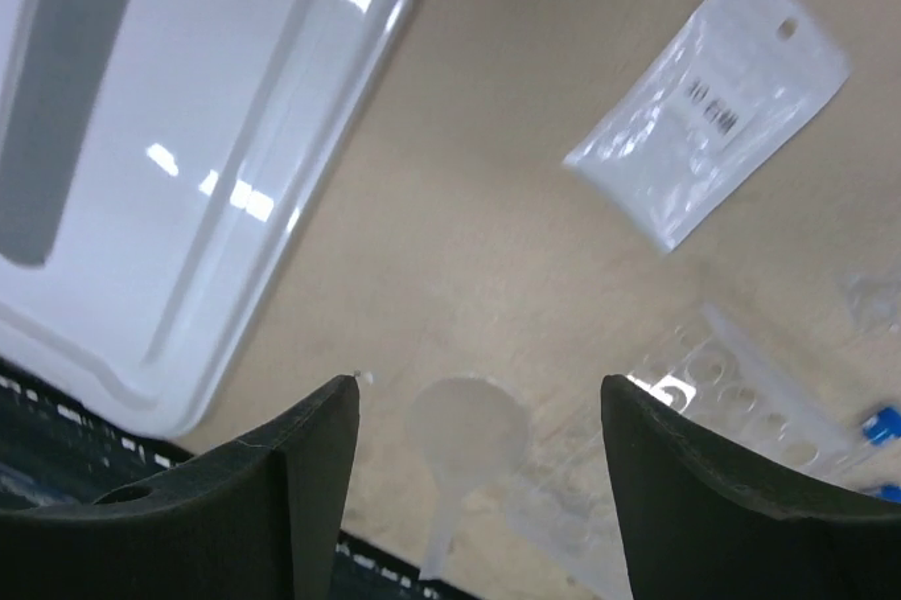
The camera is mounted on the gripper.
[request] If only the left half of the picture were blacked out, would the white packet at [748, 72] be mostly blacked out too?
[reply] no
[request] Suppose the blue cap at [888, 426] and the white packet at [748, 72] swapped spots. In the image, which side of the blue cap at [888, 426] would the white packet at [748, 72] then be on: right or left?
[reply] right
